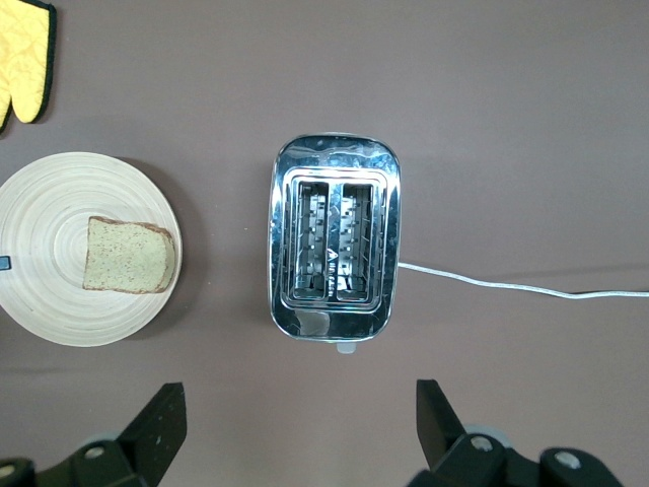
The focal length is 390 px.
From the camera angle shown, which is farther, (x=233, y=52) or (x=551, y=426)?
(x=551, y=426)

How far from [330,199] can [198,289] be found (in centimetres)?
32.3

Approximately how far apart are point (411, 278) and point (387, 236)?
20.9cm

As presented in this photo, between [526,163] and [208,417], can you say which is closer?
[526,163]

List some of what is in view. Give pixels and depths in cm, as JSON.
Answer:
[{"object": "plate", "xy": [51, 294], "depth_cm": 64.7}, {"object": "toaster", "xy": [335, 249], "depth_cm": 46.5}]

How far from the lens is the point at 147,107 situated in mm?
625

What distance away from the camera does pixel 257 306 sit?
657mm

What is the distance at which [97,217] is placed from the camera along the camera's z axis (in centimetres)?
63.0

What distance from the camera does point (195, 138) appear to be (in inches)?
24.80

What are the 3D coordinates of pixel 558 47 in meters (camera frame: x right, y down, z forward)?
(0.365, -0.312, 0.613)

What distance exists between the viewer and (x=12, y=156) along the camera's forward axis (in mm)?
637

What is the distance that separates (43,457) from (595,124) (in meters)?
1.092

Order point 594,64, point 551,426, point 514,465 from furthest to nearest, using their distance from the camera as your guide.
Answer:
point 551,426 > point 594,64 > point 514,465

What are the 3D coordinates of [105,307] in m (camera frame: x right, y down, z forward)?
(-0.365, 0.104, 0.643)

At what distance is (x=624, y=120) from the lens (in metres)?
0.623

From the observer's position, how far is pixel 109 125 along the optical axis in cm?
62.9

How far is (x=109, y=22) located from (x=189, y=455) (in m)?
0.729

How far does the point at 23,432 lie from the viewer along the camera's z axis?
2.237ft
